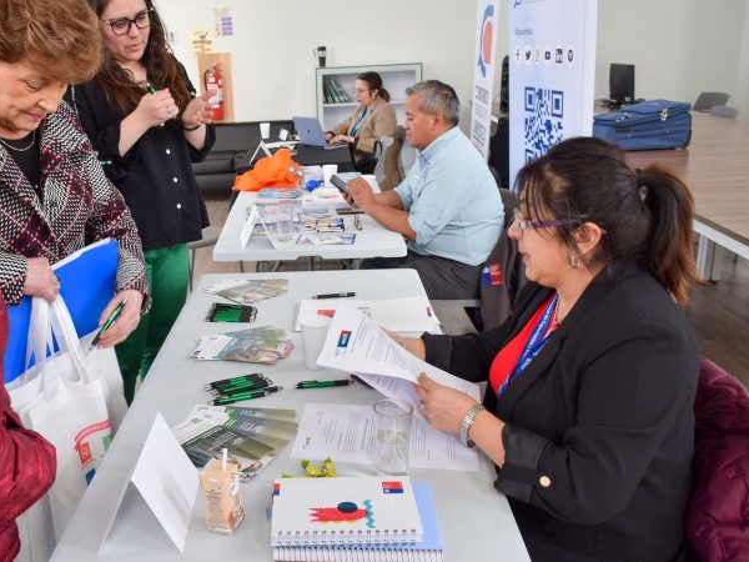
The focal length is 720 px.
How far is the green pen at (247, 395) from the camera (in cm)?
158.9
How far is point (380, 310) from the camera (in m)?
1.98
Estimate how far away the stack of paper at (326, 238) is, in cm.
286.3
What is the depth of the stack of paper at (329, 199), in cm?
354.4
